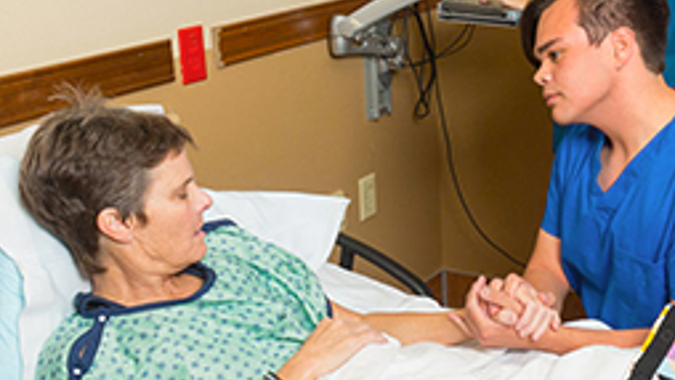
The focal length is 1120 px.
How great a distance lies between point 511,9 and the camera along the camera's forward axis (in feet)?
7.78

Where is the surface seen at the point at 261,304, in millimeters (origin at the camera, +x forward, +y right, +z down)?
(1644, -109, 165)

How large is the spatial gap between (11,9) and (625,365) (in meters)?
1.22

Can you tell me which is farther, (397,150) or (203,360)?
(397,150)

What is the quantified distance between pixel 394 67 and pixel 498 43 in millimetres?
326

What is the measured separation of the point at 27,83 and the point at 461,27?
4.74 ft

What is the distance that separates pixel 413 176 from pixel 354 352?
5.53 feet

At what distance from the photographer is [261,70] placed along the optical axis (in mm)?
2549

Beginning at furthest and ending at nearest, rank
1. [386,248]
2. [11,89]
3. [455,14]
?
1. [386,248]
2. [455,14]
3. [11,89]

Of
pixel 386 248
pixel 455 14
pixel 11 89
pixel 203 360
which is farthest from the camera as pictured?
pixel 386 248

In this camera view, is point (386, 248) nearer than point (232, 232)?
No

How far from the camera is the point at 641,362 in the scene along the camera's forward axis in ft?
4.42

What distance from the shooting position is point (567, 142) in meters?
1.85

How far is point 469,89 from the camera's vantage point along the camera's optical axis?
316 centimetres

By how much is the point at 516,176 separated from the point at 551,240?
125 cm

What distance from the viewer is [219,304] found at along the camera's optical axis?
1603 mm

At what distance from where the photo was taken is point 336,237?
6.57 feet

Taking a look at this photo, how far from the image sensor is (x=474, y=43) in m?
3.10

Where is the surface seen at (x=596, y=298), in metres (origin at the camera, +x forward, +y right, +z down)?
(1.87, 0.44, 0.18)

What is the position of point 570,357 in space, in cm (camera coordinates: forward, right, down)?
(143, 30, 21)

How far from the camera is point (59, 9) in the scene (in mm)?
2054

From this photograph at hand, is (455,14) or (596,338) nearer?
(596,338)

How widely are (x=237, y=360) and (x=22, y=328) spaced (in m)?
0.31
